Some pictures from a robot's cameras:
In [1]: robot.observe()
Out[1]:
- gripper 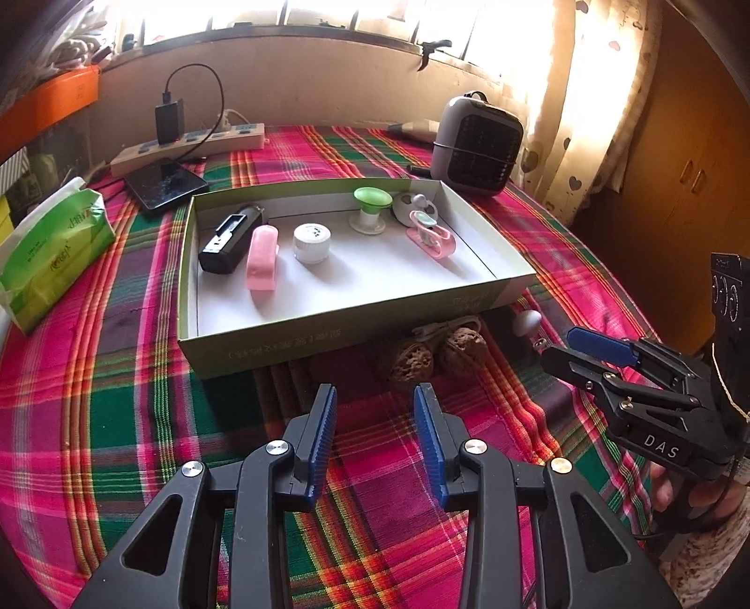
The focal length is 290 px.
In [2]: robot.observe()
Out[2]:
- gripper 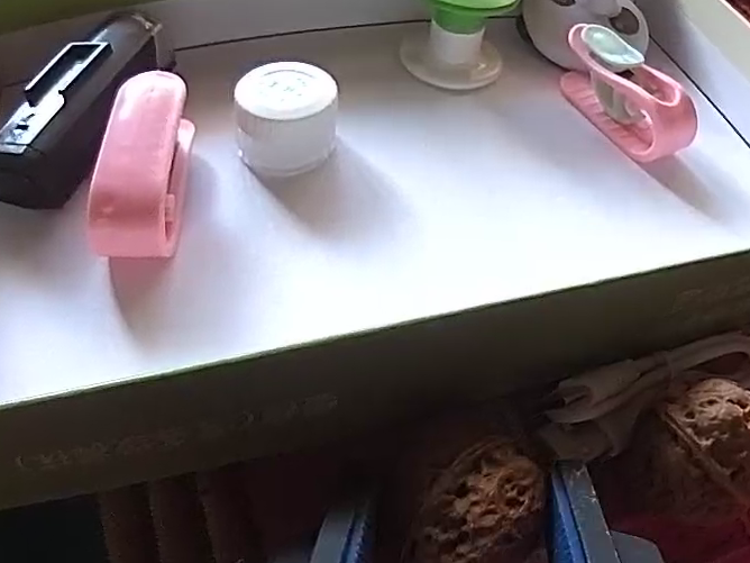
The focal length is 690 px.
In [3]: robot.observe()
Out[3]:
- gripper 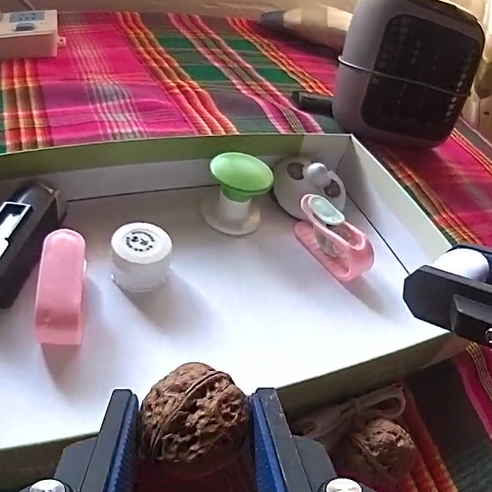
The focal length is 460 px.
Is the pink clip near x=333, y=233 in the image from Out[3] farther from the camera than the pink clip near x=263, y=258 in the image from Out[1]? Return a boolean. True
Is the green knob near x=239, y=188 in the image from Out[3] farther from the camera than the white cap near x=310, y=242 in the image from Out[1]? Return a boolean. True
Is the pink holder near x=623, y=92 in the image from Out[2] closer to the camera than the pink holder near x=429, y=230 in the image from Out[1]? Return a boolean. True
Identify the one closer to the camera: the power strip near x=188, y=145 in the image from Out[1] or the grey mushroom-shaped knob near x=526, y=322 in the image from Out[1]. grey mushroom-shaped knob
